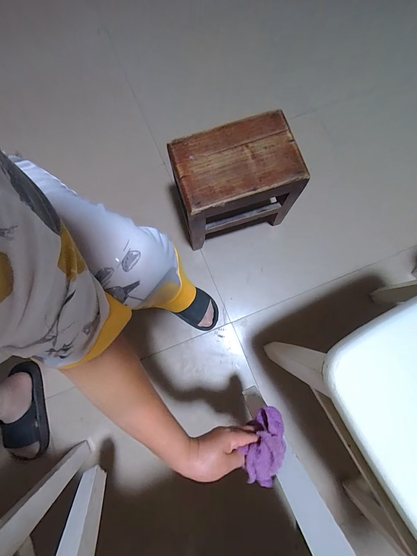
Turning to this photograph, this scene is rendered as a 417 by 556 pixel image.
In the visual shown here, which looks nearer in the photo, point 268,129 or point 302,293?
point 268,129

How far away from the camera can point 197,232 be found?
685 millimetres

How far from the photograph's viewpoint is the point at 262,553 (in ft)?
2.026

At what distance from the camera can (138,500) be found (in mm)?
701

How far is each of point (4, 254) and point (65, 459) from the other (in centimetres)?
67.0

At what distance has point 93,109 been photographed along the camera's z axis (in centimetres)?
63.9

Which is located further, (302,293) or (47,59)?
(302,293)

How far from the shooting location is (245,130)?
587 mm

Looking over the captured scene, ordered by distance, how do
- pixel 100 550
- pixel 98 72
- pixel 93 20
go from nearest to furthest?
pixel 93 20, pixel 98 72, pixel 100 550

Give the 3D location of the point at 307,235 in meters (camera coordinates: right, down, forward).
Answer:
(0.314, -0.135, 0.773)

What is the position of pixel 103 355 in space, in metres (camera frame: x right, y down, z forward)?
(-0.144, 0.107, 0.336)

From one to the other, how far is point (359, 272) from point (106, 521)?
1.016 m

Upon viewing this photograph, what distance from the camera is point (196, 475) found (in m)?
0.346

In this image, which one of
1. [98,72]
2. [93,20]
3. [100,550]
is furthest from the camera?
[100,550]

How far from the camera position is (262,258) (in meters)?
0.778

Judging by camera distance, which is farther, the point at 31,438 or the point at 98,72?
the point at 31,438

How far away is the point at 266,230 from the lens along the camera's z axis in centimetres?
80.7

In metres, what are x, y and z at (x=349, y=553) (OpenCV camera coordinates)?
(0.156, 0.304, 0.270)

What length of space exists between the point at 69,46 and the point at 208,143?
0.336 metres

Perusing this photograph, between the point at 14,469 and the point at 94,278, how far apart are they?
0.902m

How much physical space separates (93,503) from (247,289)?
2.005 feet

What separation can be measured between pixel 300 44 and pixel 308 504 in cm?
63.0

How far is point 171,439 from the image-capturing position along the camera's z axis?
0.344 meters
